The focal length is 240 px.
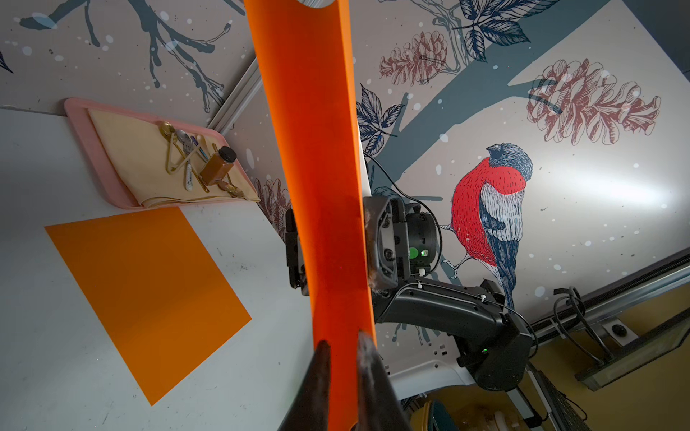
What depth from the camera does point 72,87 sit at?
0.488 meters

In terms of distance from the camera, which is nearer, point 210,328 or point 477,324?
point 477,324

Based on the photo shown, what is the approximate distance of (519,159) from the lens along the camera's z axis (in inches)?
22.93

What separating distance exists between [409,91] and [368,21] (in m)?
0.201

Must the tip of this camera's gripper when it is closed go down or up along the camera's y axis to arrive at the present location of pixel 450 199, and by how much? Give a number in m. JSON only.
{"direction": "up", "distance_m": 0.079}

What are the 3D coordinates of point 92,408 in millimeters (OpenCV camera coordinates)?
(-309, 228, 298)

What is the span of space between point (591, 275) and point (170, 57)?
1.124 metres

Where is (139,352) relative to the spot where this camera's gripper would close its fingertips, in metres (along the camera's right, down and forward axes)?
(-0.303, 0.148, 0.264)

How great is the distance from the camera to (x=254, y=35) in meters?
0.080

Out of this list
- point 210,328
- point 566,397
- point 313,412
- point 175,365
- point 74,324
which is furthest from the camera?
point 566,397

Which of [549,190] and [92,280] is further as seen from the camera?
[549,190]

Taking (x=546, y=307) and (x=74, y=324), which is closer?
(x=74, y=324)

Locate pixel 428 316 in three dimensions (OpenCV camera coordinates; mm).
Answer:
(101, 119, 289)

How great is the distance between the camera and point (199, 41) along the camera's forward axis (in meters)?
0.603

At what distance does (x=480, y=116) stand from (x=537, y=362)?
64.2 centimetres

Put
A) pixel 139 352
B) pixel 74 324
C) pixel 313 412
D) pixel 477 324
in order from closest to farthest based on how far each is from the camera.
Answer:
1. pixel 313 412
2. pixel 477 324
3. pixel 74 324
4. pixel 139 352

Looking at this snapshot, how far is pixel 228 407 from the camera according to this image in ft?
1.327

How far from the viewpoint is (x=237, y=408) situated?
41.4 cm

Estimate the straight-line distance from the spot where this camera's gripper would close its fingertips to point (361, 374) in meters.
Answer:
0.021

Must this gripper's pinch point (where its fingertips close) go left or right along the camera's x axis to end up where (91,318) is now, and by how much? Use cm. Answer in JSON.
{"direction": "left", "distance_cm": 35.8}

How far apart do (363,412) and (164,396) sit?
1.450 feet

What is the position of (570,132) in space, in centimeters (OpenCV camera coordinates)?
(51.0, -16.4, 54.2)

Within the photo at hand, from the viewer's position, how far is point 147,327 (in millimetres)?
385

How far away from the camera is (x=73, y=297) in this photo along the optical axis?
341mm

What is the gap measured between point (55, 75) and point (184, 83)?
0.250m

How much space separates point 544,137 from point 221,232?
798 mm

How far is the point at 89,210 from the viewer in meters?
0.415
